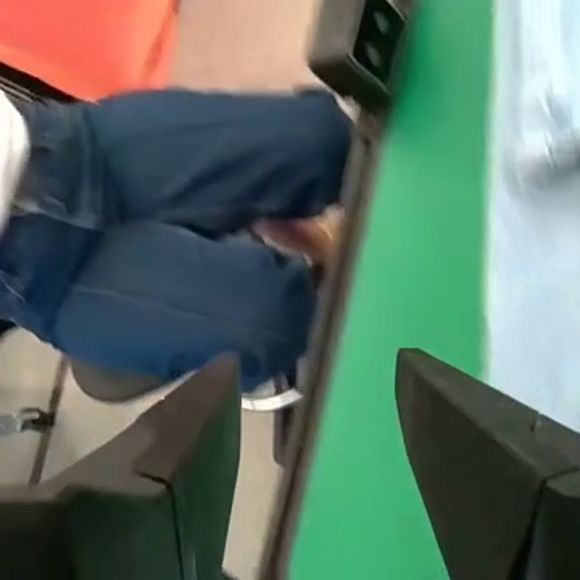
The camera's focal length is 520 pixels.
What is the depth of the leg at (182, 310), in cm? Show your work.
Actual span: about 16.6 cm
Edge pixels: (168, 380), (198, 236)
Span in pixels = sqrt((198 - 168)^2 + (380 - 236)^2) = 147 px
Depth = focal length * actual span / span in pixels = 520 * 16.6 / 147 = 58.7 cm
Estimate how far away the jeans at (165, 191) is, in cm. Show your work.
Actual span: about 33.6 cm
Edge pixels: (127, 372), (187, 91)
Span in pixels = sqrt((187 - 127)^2 + (372 - 91)^2) = 287 px
Depth = focal length * actual span / span in pixels = 520 * 33.6 / 287 = 60.9 cm
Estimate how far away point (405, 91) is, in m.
0.291
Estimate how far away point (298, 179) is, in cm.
59.5
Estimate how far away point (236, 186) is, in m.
0.603
